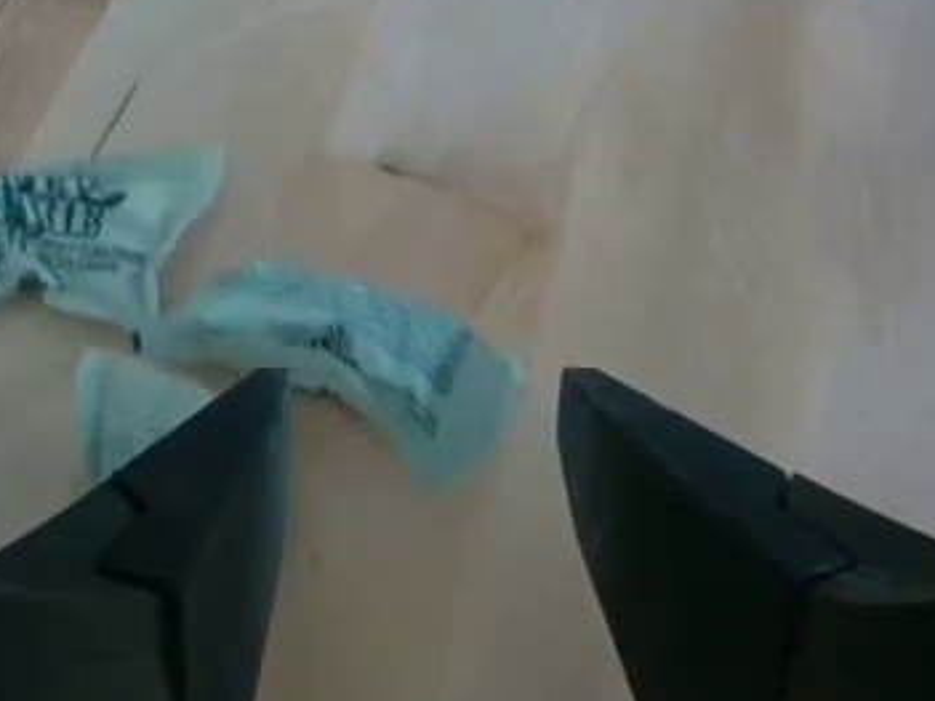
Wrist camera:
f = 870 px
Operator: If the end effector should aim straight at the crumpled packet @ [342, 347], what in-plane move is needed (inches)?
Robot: left 0.5; up 0.1
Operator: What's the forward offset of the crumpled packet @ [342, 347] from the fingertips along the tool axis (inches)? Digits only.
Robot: 0.5
